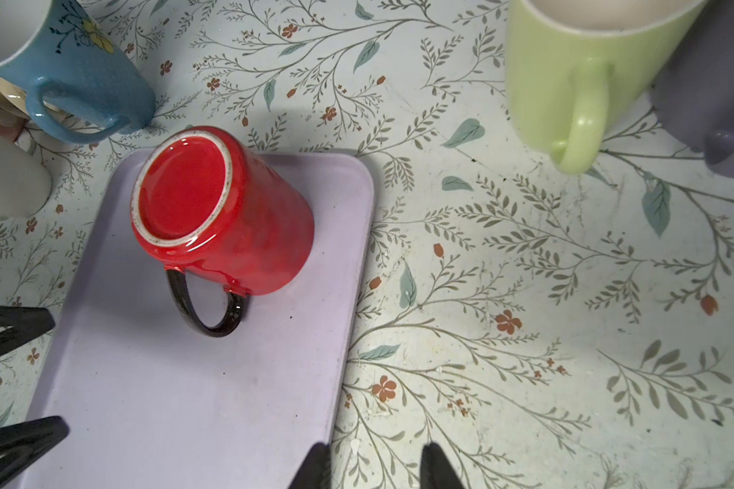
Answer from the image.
In this photo, the way the tray near (198, 417) must go, left or right, to reach the blue mug near (45, 46) is left.
The side of the image the red mug near (221, 219) must move toward to reach the blue mug near (45, 46) is the left.
Vertical direction of the blue mug near (45, 46) from the tray near (198, 417) in the frame: up
Toward the red mug near (221, 219), the tray near (198, 417) must move in the image in this vertical direction: up.
